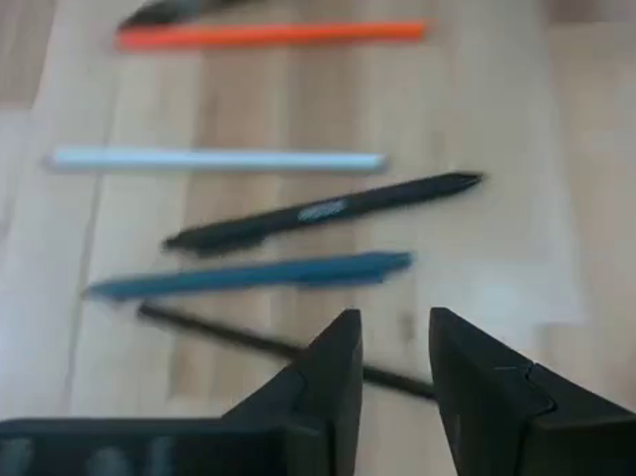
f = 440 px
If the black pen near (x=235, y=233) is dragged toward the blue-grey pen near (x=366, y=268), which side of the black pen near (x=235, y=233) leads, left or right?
Right.
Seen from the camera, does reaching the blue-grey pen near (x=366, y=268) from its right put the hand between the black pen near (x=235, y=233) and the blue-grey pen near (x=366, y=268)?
No.
